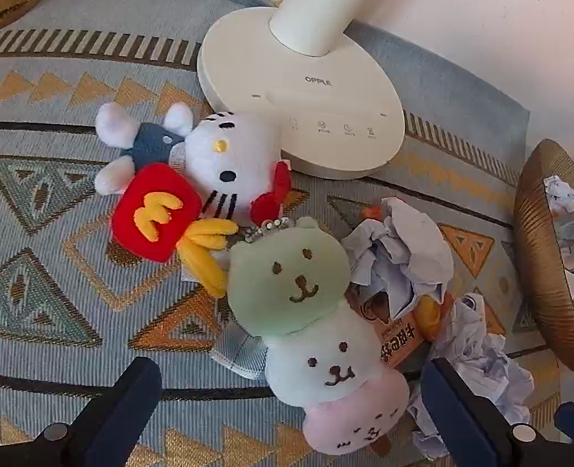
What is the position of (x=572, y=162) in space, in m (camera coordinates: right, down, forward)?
(0.359, -0.100, 0.314)

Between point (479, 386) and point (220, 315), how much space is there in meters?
0.13

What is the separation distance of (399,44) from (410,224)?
255 mm

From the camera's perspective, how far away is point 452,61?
1.021 feet

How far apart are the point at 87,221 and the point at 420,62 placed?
0.34 metres

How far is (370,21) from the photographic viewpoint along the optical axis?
27.6 centimetres

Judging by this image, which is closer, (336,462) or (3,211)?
(3,211)

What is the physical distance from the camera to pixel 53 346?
0.12m

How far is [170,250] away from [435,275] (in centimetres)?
10.8

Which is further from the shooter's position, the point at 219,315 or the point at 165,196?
the point at 219,315

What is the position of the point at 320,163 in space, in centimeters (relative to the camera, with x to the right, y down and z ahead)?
(1.9, -4.0, 19.2)

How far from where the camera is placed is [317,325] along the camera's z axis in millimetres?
129

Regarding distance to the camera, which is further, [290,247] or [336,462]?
[336,462]

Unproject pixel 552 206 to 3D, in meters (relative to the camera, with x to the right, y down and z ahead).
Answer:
(0.308, -0.040, 0.310)

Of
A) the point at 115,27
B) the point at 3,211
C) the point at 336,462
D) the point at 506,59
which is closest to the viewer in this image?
the point at 3,211

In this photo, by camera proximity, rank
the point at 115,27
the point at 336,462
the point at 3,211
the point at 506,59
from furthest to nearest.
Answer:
the point at 506,59
the point at 115,27
the point at 336,462
the point at 3,211

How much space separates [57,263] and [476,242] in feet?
0.99

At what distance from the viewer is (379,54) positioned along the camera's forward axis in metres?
0.30

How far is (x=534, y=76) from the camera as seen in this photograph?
0.995ft

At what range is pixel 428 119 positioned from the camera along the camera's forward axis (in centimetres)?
29.7

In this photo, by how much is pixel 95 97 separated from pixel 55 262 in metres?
0.10

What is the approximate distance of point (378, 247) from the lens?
0.458 ft

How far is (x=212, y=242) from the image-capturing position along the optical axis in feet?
0.43
